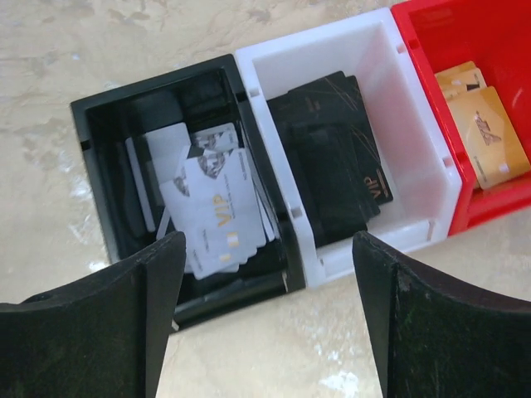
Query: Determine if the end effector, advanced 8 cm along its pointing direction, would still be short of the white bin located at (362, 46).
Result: Yes
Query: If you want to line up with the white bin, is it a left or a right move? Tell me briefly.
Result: The white bin? right.
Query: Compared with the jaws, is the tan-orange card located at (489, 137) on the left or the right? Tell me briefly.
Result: For the tan-orange card located at (489, 137), it's right.
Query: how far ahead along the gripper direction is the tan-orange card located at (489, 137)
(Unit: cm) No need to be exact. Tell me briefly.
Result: Something like 15 cm.
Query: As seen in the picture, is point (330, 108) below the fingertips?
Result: No.
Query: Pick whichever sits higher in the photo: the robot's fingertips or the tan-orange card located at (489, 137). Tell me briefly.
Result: In the photo, the tan-orange card located at (489, 137) appears higher than the robot's fingertips.
